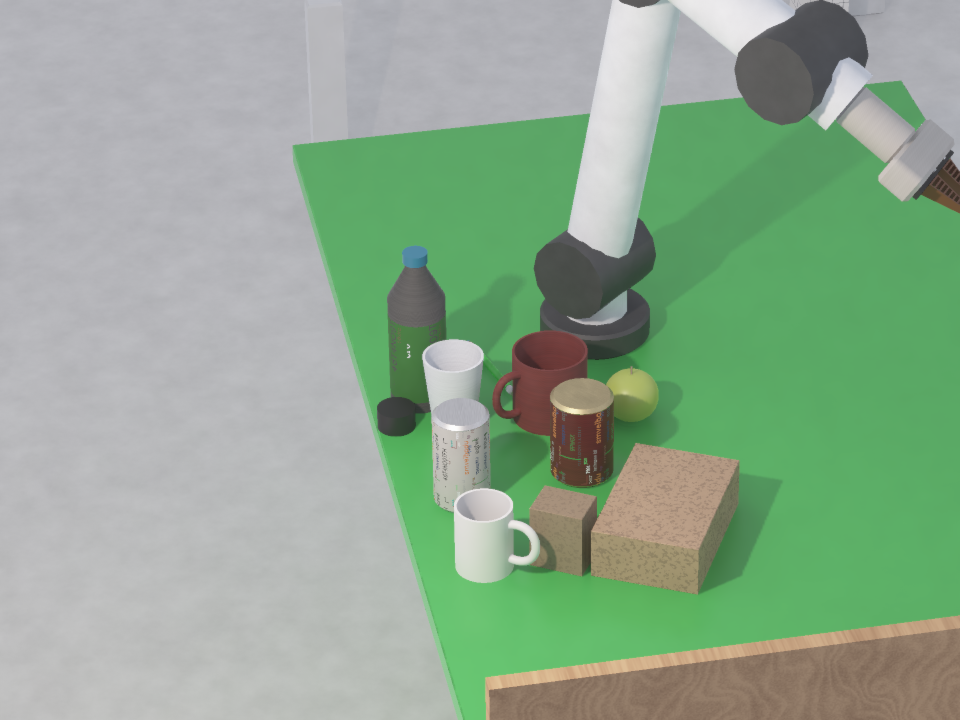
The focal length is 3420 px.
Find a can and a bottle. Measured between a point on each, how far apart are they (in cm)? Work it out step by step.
Can: at (460, 450), depth ~ 389.8 cm
Bottle: at (414, 326), depth ~ 406.1 cm
Offset across the image ~ 15.3 cm
Depth offset = 406.1 - 389.8 = 16.3 cm
Distance = sqrt(offset across the image**2 + depth offset**2) = sqrt(15.3**2 + 16.3**2) = 22.4 cm
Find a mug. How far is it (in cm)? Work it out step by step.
Pixel: (540, 376)
Edge pixels: (518, 425), (564, 332)
Size in the image = sqrt((564 - 518)**2 + (425 - 332)**2) = 104 px
Actual size ~ 12.6 cm
Distance = focal length * actual size / size in the image = 3420 * 12.6 / 104 = 414.3 cm
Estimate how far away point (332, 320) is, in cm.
559.4
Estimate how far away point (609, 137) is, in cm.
405.8
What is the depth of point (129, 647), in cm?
486.5
